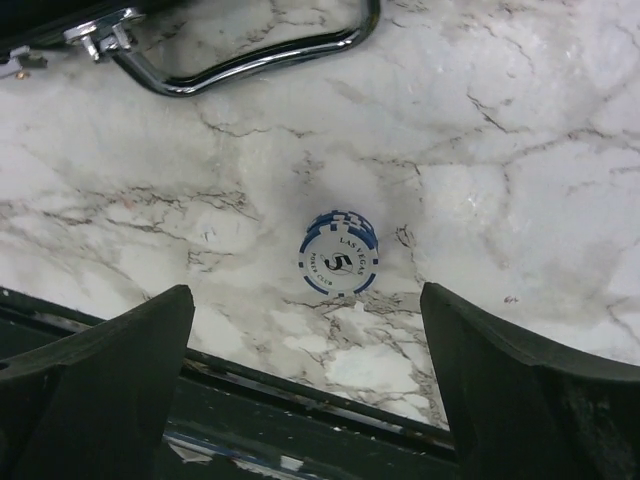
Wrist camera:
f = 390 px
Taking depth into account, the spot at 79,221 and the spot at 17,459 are eight inches apart.
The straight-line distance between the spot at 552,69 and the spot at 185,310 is seven inches.
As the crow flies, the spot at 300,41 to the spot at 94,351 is six inches.
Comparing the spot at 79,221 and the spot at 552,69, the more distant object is the spot at 79,221.
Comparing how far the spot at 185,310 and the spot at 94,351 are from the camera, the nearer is the spot at 94,351.
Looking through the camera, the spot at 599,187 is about seven inches away.
